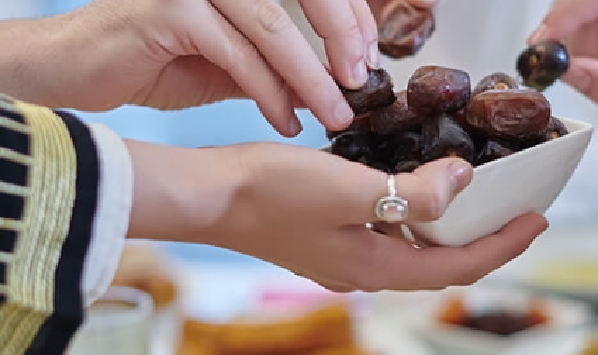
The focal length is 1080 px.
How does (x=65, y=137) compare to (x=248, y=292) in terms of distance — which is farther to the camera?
(x=248, y=292)

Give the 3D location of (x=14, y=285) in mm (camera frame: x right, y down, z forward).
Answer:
(-138, 52, 530)

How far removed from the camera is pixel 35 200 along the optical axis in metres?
0.53

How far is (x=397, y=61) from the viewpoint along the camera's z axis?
76 centimetres

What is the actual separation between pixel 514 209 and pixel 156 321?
84cm

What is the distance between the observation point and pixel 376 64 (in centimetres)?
66

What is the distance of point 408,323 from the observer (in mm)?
1303

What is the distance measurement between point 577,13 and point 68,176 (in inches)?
17.3

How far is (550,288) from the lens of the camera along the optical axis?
1434mm

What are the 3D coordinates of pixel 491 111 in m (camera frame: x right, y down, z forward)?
(0.11, -0.04, 0.61)

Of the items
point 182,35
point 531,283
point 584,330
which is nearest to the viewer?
point 182,35

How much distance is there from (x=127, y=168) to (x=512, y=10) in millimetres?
1251

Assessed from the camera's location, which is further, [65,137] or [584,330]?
[584,330]

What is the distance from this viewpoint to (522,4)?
5.59ft

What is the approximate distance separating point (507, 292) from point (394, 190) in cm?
90

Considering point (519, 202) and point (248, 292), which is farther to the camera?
point (248, 292)

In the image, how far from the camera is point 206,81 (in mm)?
810

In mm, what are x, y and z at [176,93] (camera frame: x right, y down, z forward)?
(-92, -63, 815)

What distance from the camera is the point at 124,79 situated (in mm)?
762

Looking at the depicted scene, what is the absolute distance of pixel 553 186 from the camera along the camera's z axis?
25.2 inches

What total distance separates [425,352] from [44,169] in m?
0.78

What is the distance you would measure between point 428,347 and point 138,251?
462mm

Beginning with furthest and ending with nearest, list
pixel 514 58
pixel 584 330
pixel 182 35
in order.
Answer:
pixel 584 330 > pixel 514 58 > pixel 182 35
